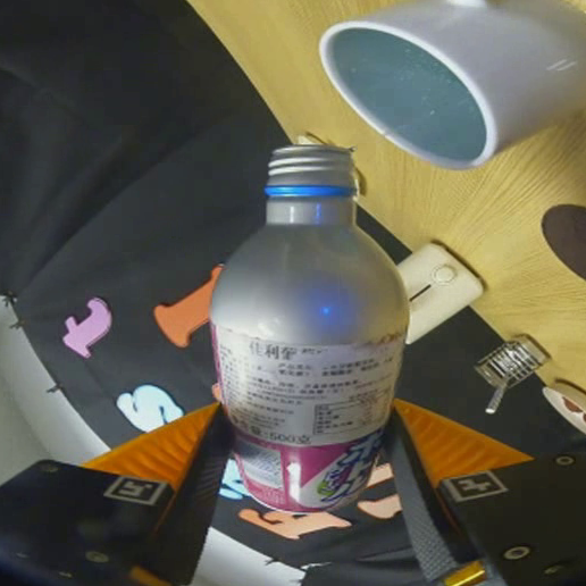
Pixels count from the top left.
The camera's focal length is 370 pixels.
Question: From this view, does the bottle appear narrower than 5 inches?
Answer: yes

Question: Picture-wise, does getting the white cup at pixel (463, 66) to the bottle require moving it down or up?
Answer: down

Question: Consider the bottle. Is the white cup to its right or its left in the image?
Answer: right

